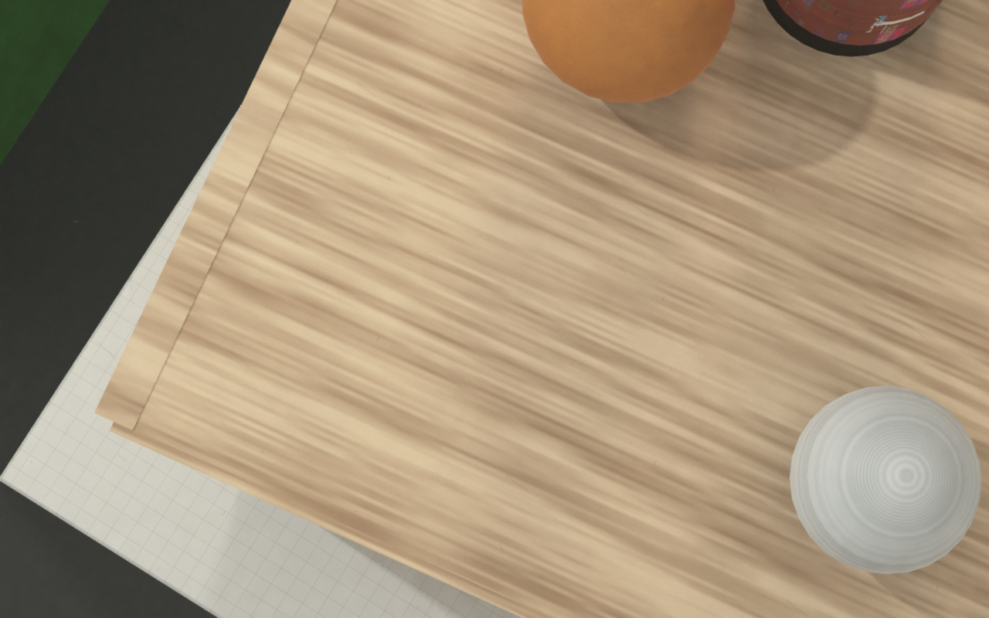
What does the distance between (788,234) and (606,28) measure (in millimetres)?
108

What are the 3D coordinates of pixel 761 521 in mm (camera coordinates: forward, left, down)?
(637, -93, 74)

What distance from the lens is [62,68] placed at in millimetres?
1721

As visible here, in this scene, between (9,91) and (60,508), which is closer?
(60,508)

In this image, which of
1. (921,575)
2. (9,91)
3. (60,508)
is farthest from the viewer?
(9,91)

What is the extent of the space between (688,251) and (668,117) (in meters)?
0.049

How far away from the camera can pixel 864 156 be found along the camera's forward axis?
65.5 centimetres

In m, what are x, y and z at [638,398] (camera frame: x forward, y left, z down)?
(0.642, -0.051, 0.032)

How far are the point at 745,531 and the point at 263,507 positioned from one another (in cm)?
46.1

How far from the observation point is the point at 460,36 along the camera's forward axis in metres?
0.660

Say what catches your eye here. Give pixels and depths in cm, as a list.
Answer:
- ball (885, 480): 57.8 cm

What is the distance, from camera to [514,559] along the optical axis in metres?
0.634

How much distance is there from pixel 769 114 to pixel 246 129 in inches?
7.36

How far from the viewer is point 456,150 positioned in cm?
65.4

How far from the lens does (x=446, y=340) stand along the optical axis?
645 millimetres

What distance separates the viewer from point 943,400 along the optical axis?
2.109 ft

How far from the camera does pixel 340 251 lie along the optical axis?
64.9 cm

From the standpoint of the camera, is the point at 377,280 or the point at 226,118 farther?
the point at 226,118
